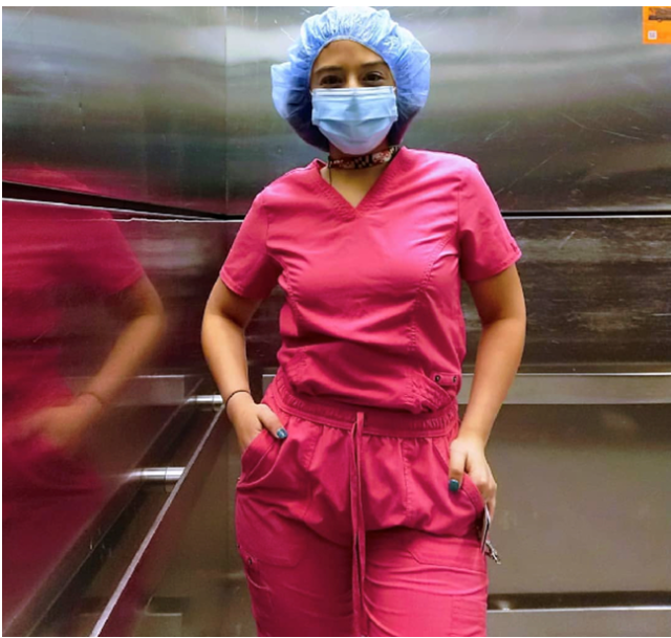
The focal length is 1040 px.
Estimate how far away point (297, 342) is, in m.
1.954
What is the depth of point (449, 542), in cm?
185.4
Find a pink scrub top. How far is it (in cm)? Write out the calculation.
Location: (373, 277)
Edge pixels: (281, 331), (497, 205)
Span in the image = √((497 − 281)² + (331 − 205)²) = 250 px
Actual span ≈ 45.2 cm
Distance from the camera = focal length × actual span ÷ span in the image = 1040 × 45.2 ÷ 250 = 188.0 cm
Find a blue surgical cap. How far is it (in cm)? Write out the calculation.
Location: (367, 36)
Edge pixels: (273, 82), (428, 52)
Span in the image = √((428 − 273)² + (82 − 52)²) = 158 px
Actual span ≈ 29.8 cm
Distance from the camera = focal length × actual span ÷ span in the image = 1040 × 29.8 ÷ 158 = 196.2 cm
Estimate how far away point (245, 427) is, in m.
1.975
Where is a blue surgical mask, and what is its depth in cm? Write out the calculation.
Location: (354, 116)
Edge pixels: (312, 117), (397, 114)
Span in the image = √((397 − 312)² + (117 − 114)²) = 85 px
Actual span ≈ 15.6 cm
Distance from the camera = focal length × actual span ÷ span in the image = 1040 × 15.6 ÷ 85 = 190.9 cm
